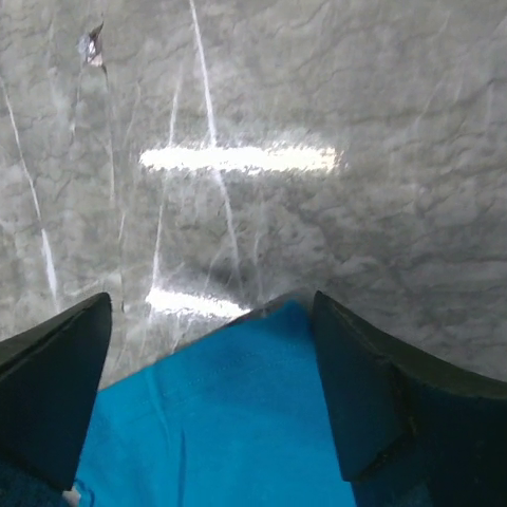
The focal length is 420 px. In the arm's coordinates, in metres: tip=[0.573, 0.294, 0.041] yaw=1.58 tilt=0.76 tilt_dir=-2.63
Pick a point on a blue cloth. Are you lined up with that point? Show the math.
Blue cloth: at (222, 425)
Spot straight below the gripper: (229, 289)
Offset right in the image: about -0.004 m
Offset up in the image: about -0.062 m
Image right, in the arm's axes = (cos(yaw), sin(yaw)) = (cos(1.58), sin(1.58)) = (-0.009, 1.000)
Image up, in the arm's axes = (-sin(yaw), cos(yaw)) = (-1.000, -0.009)
Move = offset right * image right + offset up * image up = -0.004 * (-0.009, 1.000) + (-0.062) * (-1.000, -0.009) = (0.062, -0.003) m
Goal = tip + move = (0.573, 0.294) + (0.062, -0.003) = (0.635, 0.291) m
Length of the move = sqrt(0.062^2 + (-0.003)^2) = 0.062 m
Lined up (within 0.02 m)? 0.062 >= 0.02, so no
